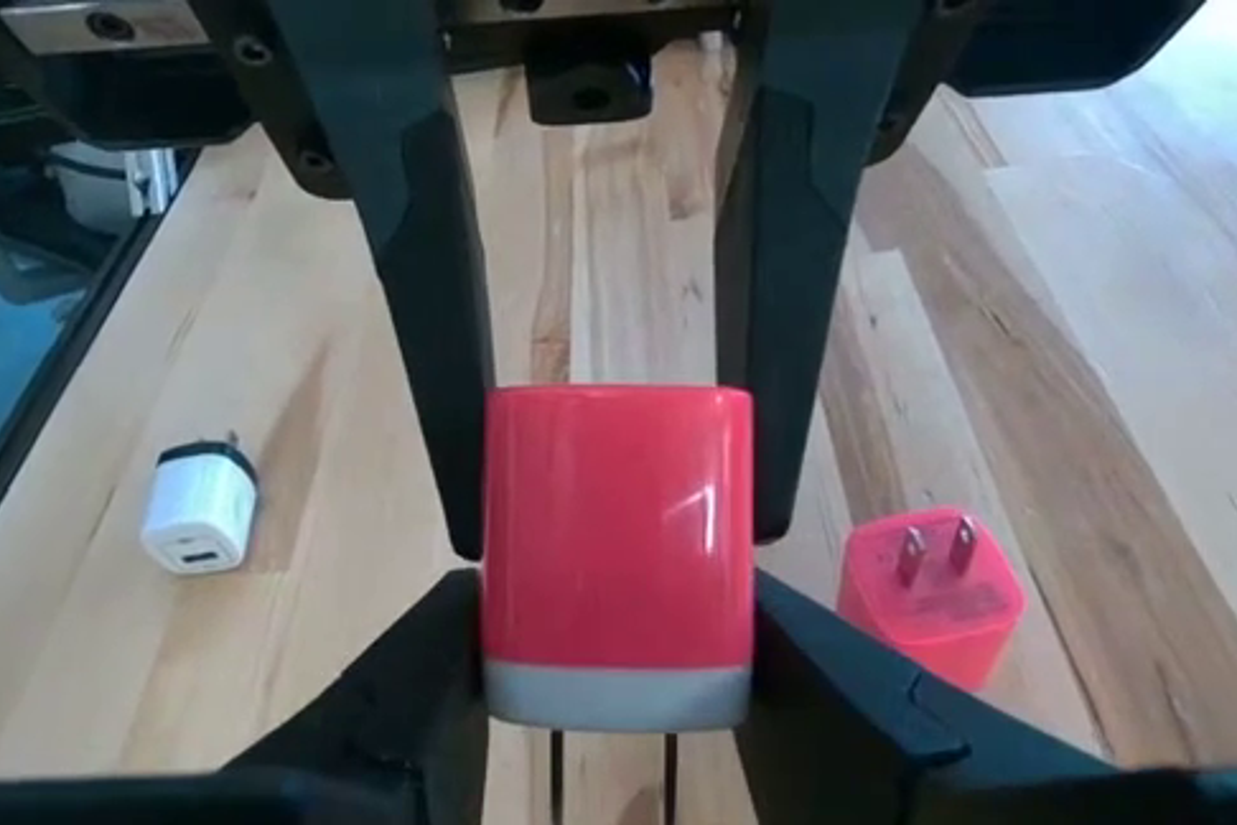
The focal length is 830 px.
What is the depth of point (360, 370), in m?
0.338
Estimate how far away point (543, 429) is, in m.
0.082
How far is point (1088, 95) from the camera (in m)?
0.372
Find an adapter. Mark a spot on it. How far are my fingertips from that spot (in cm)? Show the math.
Where the fingertips would meet: at (621, 599), depth ≈ 10.9 cm
Adapter: at (204, 482), depth ≈ 27.0 cm
Ahead = object depth − fingertip depth = 27.0 − 10.9 = 16.1 cm
Right of the fingertips ≈ -12.1 cm
Down from the fingertips ≈ -1.1 cm
Distance = √(ahead² + right² + down²) = √(16.1² + (-12.1)² + (-1.1)²) = 20.2 cm
